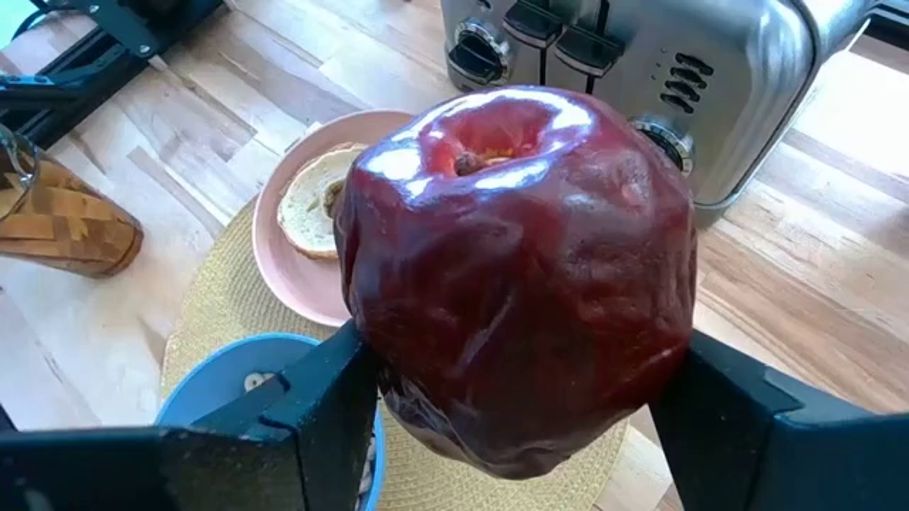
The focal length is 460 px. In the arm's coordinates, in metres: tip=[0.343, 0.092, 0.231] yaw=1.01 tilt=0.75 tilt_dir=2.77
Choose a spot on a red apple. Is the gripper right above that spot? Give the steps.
Red apple: at (519, 270)
Spot straight below the gripper: (507, 335)
Offset right in the image: about 0.006 m
Offset up in the image: about -0.001 m
Image right, in the arm's axes = (cos(yaw), sin(yaw)) = (cos(1.01), sin(1.01)) = (0.532, 0.847)
Image up, in the arm's axes = (-sin(yaw), cos(yaw)) = (-0.847, 0.532)
Move = offset right * image right + offset up * image up = 0.006 * (0.532, 0.847) + (-0.001) * (-0.847, 0.532) = (0.004, 0.005) m
New position = tip + move = (0.343, 0.092) + (0.004, 0.005) = (0.347, 0.097) m
Length of the move = sqrt(0.004^2 + 0.005^2) = 0.006 m
Lined up (within 0.02 m)? 0.006 < 0.02, so yes
